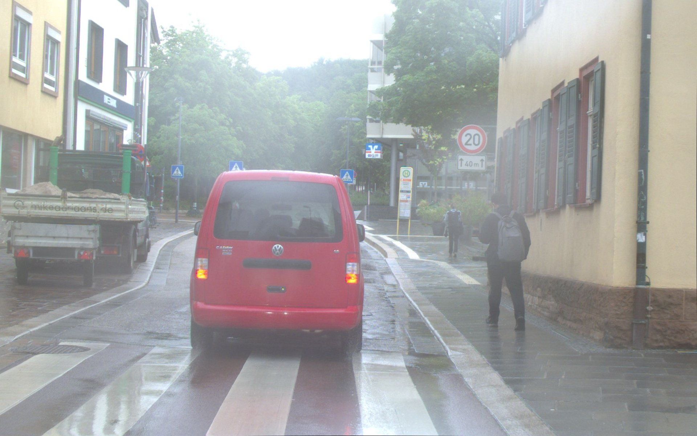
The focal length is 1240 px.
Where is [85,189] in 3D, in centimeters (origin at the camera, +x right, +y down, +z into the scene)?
(-529, -48, 2522)

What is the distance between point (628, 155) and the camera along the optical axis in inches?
509

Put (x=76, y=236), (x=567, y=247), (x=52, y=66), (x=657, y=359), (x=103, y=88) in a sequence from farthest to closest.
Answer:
(x=103, y=88)
(x=52, y=66)
(x=76, y=236)
(x=567, y=247)
(x=657, y=359)

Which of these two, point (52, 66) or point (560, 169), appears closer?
point (560, 169)

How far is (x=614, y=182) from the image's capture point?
13.5 m

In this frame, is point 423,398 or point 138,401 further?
point 423,398

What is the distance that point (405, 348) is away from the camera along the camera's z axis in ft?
44.1

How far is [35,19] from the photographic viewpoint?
32749mm

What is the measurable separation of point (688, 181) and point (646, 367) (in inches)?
77.5

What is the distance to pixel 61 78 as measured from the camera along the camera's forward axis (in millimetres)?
35763

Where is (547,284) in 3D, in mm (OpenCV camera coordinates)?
(2862, 1000, 17649)

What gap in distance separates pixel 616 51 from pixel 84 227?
9.03 meters

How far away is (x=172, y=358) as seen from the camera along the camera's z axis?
11.7m

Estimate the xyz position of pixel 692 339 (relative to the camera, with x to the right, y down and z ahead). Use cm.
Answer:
(356, 128, 1280)

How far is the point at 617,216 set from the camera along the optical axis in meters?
13.4

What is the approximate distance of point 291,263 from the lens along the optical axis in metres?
11.6

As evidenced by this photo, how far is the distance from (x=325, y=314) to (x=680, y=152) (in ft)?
13.9

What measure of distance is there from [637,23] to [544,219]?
5.86m

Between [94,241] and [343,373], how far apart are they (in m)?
8.76

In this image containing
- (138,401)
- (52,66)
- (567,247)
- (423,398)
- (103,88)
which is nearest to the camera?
(138,401)

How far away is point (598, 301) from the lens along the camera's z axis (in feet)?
45.7

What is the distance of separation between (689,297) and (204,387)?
200 inches
